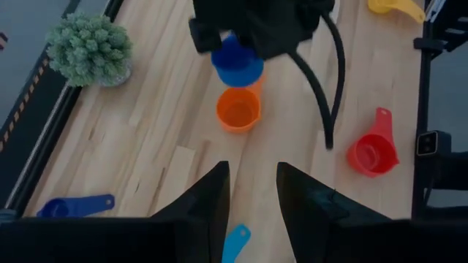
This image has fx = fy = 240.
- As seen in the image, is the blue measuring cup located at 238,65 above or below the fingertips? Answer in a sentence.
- In the image, the blue measuring cup located at 238,65 is above the fingertips.
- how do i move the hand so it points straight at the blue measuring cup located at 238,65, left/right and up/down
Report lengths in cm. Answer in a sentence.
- Relative to where the gripper currently aims, the blue measuring cup located at 238,65 lies 0.8 centimetres to the left and 3.3 centimetres up.
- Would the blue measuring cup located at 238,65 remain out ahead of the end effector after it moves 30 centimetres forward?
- No.
